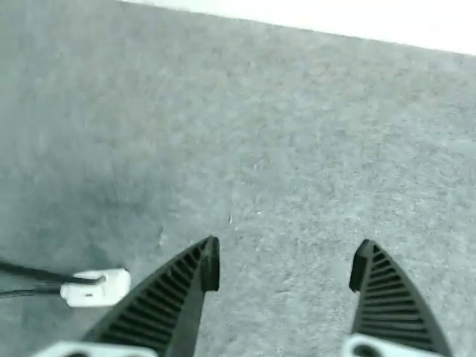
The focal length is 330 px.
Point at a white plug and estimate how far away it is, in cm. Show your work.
Position in the image: (109, 291)
Edge pixels: (60, 291), (130, 286)
Apparent span = √((130 - 60)² + (291 - 286)²) = 70 px
True span ≈ 6.2 cm
Depth = focal length · true span / apparent span = 330 · 6.2 / 70 = 29.2 cm
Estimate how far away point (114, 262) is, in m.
0.315
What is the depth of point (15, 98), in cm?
38.0
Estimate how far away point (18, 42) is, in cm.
41.2
